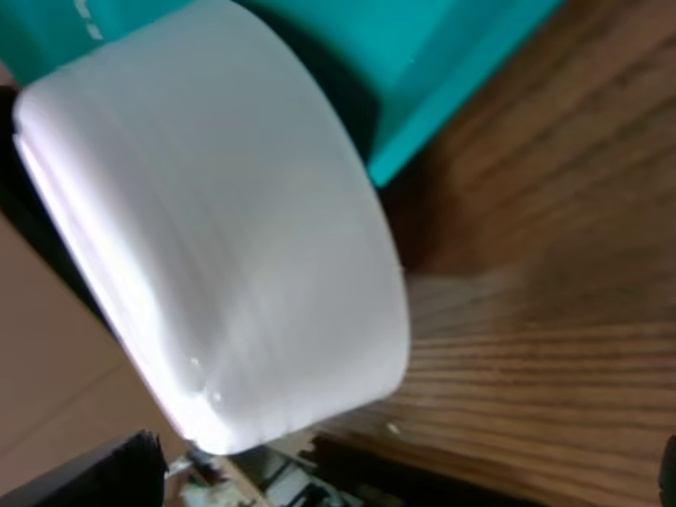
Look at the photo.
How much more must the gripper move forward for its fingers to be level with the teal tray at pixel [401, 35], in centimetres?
3.7
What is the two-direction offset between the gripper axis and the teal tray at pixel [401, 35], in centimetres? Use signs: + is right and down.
(-0.2, -6.9)
